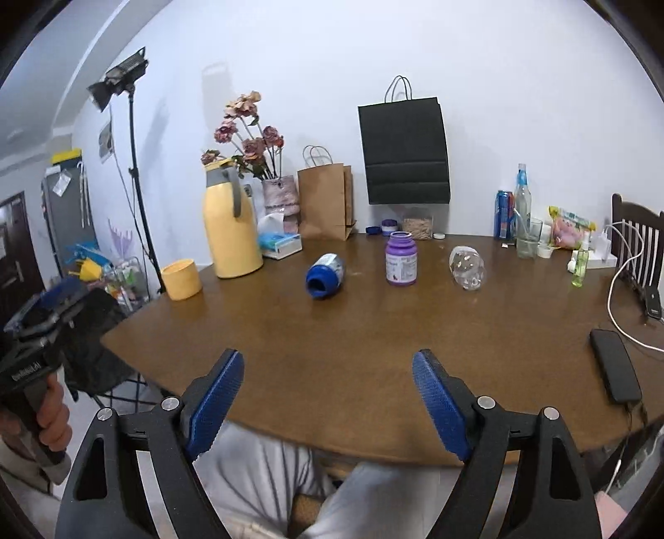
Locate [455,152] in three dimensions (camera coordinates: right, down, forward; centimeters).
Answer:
(42.3, -42.7, 69.3)

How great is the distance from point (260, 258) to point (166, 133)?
3.645ft

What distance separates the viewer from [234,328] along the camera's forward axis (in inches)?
16.55

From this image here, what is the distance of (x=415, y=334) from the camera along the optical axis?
0.352m

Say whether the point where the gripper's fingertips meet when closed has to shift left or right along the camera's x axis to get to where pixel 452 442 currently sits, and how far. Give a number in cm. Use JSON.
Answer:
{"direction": "right", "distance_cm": 4.2}

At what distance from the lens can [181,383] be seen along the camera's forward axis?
29.7 cm

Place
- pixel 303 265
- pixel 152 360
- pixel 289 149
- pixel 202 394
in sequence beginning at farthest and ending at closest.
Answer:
pixel 289 149, pixel 303 265, pixel 152 360, pixel 202 394

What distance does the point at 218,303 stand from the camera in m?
0.520

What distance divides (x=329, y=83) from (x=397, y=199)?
512 mm

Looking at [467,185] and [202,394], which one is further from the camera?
[467,185]

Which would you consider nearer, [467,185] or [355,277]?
[355,277]

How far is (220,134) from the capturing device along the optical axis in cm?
69.6

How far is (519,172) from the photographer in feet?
1.980

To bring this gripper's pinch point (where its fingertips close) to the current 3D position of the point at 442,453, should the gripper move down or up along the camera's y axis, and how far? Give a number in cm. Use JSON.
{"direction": "down", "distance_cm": 12.2}

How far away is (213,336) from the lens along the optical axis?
406 mm

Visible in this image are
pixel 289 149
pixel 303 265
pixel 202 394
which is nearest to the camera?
pixel 202 394

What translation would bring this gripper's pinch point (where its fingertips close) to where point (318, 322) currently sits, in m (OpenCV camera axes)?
(-0.016, 0.031, 0.284)

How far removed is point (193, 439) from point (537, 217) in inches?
40.17

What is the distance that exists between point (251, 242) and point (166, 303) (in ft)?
0.911

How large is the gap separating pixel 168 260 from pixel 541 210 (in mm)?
1958

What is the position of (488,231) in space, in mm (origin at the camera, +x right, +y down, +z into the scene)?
(562, -174, 759)

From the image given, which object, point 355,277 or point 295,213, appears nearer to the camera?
point 355,277

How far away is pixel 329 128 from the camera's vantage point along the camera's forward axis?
2.637 feet

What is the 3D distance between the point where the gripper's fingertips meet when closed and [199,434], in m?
0.079

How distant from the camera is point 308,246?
0.817 metres

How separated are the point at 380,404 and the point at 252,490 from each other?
0.794ft

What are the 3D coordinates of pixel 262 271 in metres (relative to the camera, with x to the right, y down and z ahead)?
(-0.174, -0.027, 0.666)
